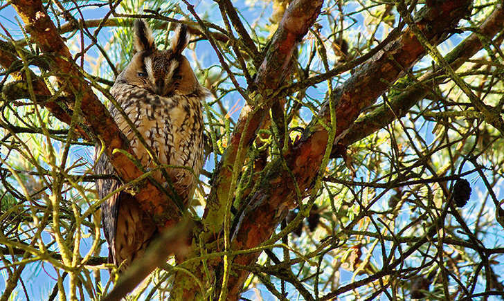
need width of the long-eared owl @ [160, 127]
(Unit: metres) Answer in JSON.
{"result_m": 0.120}
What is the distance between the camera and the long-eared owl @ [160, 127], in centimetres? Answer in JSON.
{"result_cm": 111.7}
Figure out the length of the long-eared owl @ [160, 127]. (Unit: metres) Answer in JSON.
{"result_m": 0.360}
